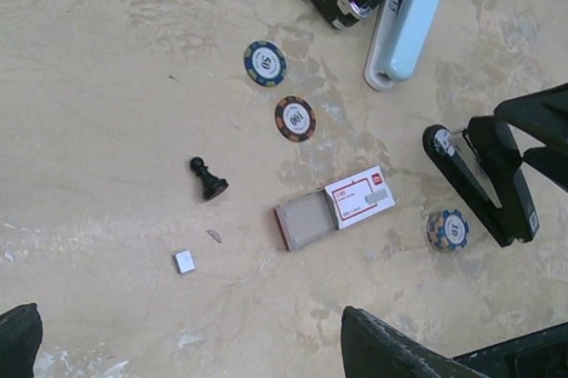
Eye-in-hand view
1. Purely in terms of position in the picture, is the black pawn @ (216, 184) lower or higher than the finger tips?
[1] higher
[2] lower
1
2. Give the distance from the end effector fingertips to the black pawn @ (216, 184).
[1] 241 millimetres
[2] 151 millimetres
1
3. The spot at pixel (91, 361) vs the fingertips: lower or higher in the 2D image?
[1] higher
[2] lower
2
